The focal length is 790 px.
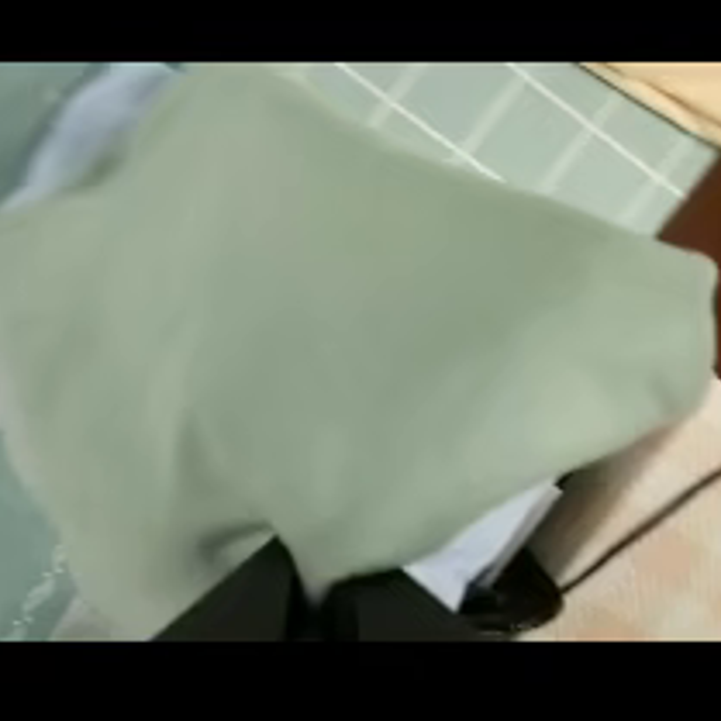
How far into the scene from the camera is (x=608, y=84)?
49.0 centimetres

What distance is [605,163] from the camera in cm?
49.0

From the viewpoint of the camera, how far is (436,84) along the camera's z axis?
472 mm

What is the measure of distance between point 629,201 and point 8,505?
0.41 metres

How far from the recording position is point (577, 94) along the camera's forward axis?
1.591 feet

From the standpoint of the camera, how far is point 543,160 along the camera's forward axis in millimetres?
484

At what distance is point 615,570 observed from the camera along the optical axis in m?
0.52

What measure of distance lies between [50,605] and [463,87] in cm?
39.9

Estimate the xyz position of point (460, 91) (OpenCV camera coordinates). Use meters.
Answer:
(0.058, -0.157, 0.475)

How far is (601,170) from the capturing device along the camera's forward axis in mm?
490

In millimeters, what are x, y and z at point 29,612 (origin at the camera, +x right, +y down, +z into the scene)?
(-203, 155, 468)

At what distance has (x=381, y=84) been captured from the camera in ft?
1.53

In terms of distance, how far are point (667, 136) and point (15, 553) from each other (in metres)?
0.47

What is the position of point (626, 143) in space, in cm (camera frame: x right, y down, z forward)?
(15.8, -13.0, 49.3)

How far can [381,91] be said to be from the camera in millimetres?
466
